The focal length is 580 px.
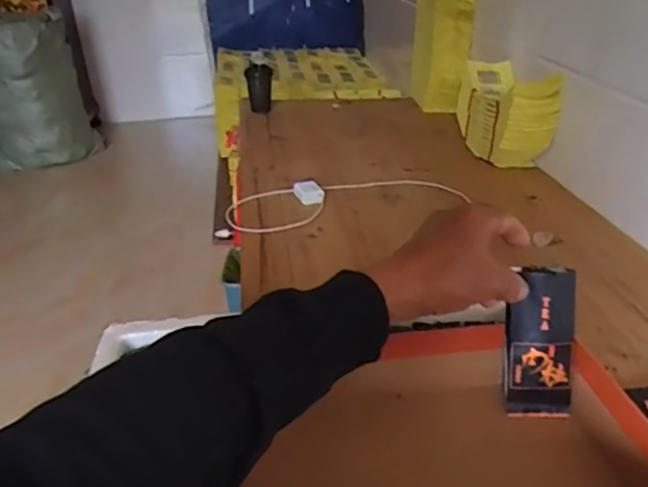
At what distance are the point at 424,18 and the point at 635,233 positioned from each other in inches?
40.66

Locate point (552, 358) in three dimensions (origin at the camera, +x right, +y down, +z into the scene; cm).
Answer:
(19.4, 9.8, 49.1)

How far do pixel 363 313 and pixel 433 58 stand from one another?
1.590m

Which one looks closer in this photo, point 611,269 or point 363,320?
point 363,320

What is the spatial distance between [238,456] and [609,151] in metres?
1.066

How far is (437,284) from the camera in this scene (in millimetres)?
388

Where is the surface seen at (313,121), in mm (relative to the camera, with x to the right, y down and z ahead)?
(-33, -376, 1782)

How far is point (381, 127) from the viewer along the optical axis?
1.732 metres

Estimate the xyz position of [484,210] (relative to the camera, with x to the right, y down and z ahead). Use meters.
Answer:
(0.122, -0.025, 0.439)

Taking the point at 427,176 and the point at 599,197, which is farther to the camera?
the point at 427,176

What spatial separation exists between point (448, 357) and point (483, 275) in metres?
0.159

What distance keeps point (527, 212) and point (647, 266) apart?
0.274 meters

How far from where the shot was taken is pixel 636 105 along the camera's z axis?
1060 mm

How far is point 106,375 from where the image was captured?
307 millimetres

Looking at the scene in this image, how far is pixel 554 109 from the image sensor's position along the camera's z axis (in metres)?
1.319

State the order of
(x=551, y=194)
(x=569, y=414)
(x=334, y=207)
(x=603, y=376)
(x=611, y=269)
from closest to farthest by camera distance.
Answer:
(x=603, y=376)
(x=569, y=414)
(x=611, y=269)
(x=334, y=207)
(x=551, y=194)

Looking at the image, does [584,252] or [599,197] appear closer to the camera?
[584,252]

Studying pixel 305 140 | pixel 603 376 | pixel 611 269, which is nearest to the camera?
pixel 603 376

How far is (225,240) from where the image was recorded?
7.489 feet

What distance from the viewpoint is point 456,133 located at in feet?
5.458

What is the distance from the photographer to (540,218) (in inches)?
47.19

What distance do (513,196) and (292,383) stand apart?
1056 millimetres

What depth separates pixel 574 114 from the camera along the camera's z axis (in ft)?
4.106
